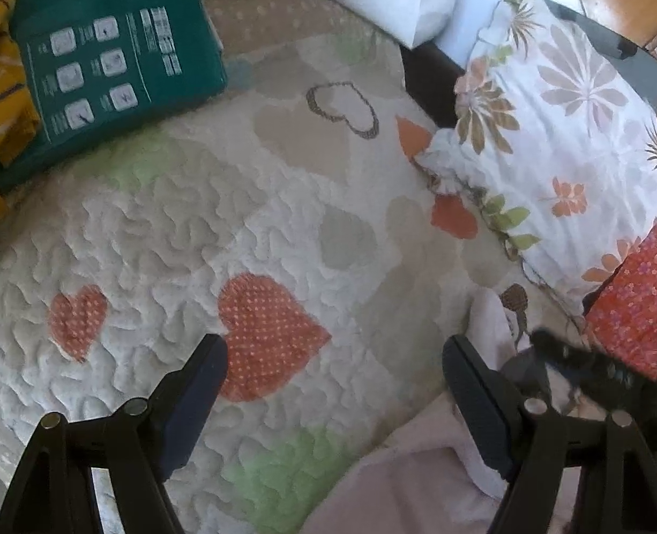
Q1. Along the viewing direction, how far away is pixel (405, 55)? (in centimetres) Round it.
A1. 50 centimetres

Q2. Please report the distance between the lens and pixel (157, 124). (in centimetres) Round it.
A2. 23 centimetres

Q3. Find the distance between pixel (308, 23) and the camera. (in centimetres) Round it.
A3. 38 centimetres

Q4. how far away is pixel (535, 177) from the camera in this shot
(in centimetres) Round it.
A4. 39 centimetres

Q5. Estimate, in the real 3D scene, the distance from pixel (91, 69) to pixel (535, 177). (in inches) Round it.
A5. 21 inches

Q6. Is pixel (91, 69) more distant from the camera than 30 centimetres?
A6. no

